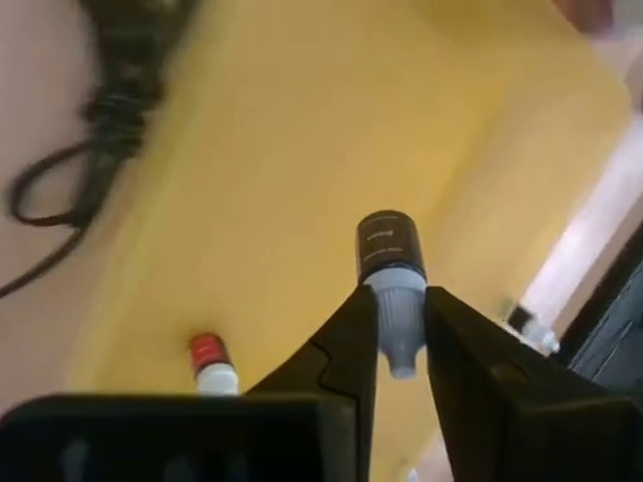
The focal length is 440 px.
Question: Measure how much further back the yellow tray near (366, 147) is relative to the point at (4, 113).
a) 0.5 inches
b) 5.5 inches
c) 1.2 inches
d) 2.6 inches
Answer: d

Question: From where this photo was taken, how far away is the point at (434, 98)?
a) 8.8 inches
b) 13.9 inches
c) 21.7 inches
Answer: a

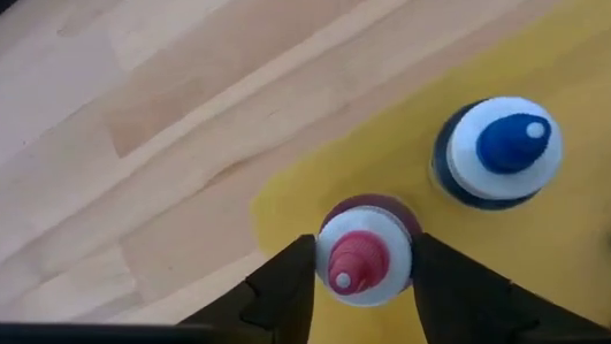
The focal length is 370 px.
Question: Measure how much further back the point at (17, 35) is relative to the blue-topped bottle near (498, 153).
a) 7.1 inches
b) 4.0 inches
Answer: a

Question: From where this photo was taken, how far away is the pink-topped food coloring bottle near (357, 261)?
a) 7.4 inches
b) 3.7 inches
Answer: b

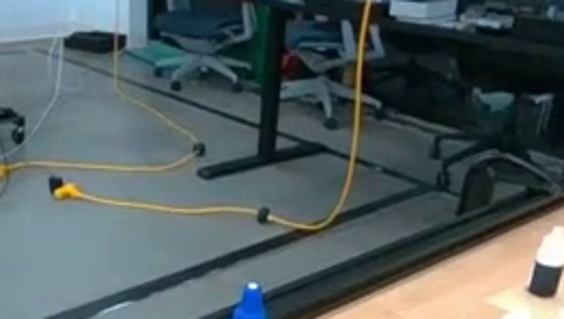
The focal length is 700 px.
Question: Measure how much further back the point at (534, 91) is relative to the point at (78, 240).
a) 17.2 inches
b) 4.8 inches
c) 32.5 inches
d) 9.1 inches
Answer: c

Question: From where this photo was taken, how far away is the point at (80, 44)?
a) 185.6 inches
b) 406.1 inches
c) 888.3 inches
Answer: a

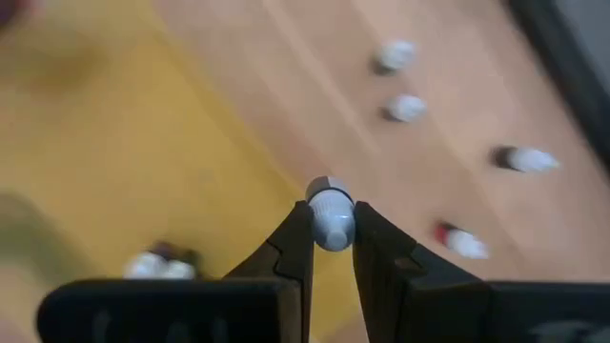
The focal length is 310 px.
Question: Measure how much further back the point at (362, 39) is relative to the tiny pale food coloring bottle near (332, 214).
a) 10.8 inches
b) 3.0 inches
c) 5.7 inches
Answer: c

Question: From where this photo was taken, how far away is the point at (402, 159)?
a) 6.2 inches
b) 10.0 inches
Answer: b

